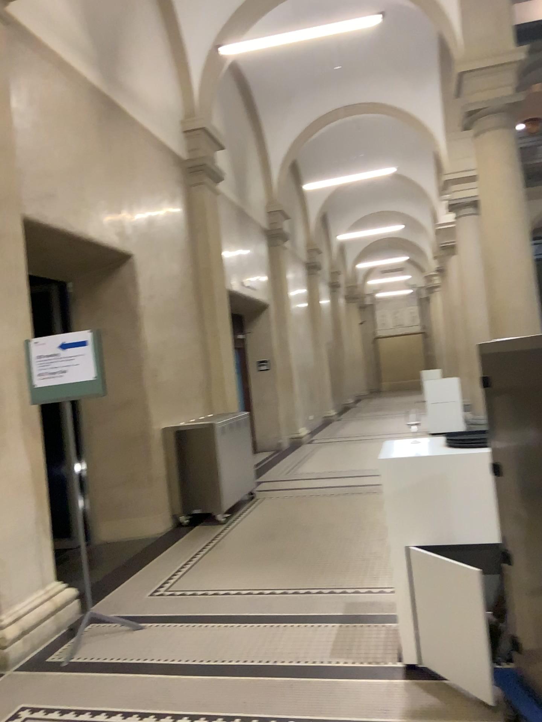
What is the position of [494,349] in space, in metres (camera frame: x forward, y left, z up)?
(2.13, -0.79, 0.03)

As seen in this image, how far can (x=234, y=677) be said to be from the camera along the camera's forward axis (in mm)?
2900

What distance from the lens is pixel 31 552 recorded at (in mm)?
3689

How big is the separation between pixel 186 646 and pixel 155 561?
160 centimetres

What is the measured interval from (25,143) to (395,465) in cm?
347

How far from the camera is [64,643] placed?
342 cm

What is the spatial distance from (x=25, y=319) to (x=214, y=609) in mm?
2188

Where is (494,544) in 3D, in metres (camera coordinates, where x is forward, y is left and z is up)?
(2.66, -0.98, -0.82)

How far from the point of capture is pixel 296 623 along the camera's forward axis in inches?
134

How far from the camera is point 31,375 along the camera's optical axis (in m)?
3.73

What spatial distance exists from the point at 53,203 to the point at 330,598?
3.40 m

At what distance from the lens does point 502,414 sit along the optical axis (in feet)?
7.00

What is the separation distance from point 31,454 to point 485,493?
2.67 meters

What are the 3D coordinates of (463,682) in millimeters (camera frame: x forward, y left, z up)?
(2551, -809, -1372)

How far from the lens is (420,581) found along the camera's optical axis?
272cm

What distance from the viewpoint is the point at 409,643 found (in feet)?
9.29

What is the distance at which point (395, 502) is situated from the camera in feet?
9.20
